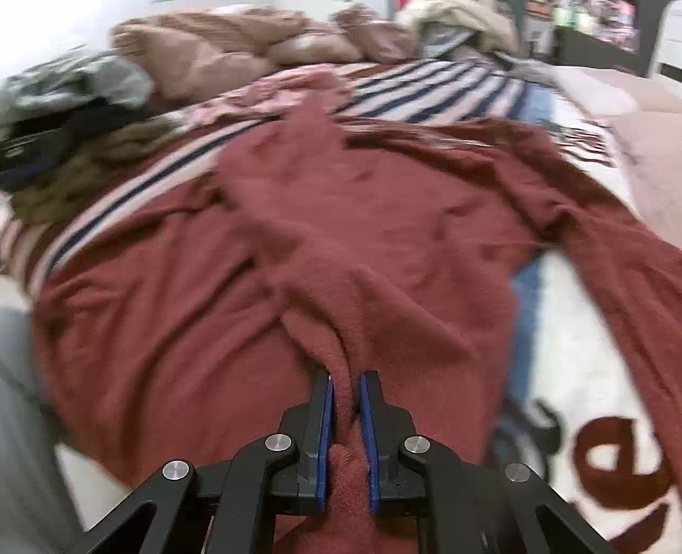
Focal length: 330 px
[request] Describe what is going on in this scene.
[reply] A black gripper with blue-edged fingers is pinching a reddish garment that is spread out over patterned bedding. Behind it are striped fabric and heaps of rumpled cloth in beige, pink and grey. Part of something grey and cloth-like shows at the left edge.
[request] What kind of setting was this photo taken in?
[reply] A cluttered bedroom, over a bed
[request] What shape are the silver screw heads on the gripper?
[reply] The silver screw heads are round.
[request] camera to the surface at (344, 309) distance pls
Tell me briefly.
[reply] Around 15 centimetres.
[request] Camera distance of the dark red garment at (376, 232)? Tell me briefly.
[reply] 22 centimetres from the camera.
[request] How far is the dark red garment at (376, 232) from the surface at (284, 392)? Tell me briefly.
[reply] Estimated: 12 centimetres.
